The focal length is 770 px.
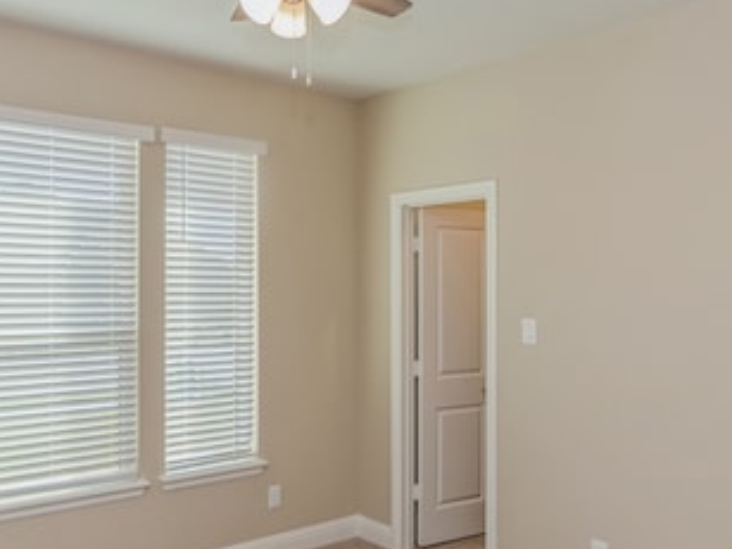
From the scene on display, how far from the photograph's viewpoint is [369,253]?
4.67m

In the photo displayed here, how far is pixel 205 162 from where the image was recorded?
3.99 metres

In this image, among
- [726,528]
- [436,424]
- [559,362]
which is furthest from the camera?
[436,424]

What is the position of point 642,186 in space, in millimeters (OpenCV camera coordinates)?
(1167, -371, 3419)

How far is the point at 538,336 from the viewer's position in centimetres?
380

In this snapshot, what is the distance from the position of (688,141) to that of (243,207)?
7.12ft

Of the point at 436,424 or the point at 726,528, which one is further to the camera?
the point at 436,424

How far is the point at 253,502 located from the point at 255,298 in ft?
3.72

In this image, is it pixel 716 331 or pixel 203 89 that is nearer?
pixel 716 331

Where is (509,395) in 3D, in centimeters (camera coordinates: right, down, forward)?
(71, 61, 390)

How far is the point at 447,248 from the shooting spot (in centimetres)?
470

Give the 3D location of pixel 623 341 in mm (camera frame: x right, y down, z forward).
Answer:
(1114, 296, 3476)

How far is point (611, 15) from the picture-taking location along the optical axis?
3.38 m

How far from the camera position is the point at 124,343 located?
12.0 feet

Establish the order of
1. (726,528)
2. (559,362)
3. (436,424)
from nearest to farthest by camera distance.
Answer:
1. (726,528)
2. (559,362)
3. (436,424)

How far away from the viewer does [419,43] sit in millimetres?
3655

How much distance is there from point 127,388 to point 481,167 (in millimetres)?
2128

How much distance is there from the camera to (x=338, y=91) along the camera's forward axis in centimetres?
449

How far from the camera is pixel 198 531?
12.9 feet

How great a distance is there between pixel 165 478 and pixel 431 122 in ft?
7.83

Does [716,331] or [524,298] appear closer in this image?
[716,331]

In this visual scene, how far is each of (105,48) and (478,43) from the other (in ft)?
5.82

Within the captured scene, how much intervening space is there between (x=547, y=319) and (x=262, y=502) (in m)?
1.85
